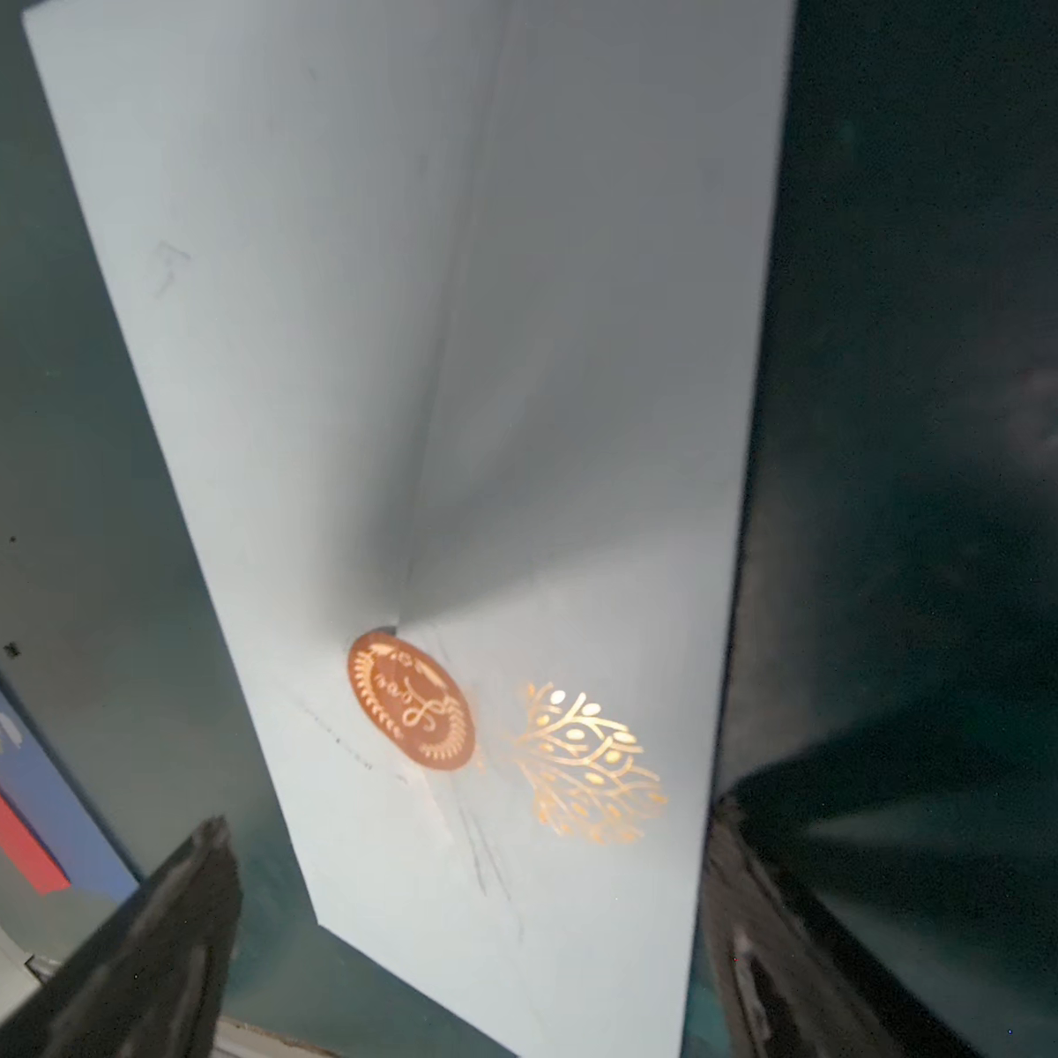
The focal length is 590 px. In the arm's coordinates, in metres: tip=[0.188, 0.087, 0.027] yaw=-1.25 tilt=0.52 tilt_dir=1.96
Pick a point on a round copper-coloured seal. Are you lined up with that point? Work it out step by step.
Round copper-coloured seal: at (409, 696)
Spot straight below the gripper: (513, 763)
Error right in the picture ≈ -0.023 m
Error up in the picture ≈ 0.006 m
Picture right, in the arm's axes = (cos(yaw), sin(yaw)) = (cos(-1.25), sin(-1.25)) = (0.315, -0.949)
Picture up, in the arm's axes = (-sin(yaw), cos(yaw)) = (0.949, 0.315)
Move = error right * picture right + error up * picture up = -0.023 * (0.315, -0.949) + 0.006 * (0.949, 0.315) = (-0.002, 0.024) m
New position = tip + move = (0.188, 0.087) + (-0.002, 0.024) = (0.186, 0.111) m
Distance to move = sqrt((-0.002)^2 + 0.024^2) = 0.024 m
Lined up (within 0.02 m)? 0.024 >= 0.02, so no
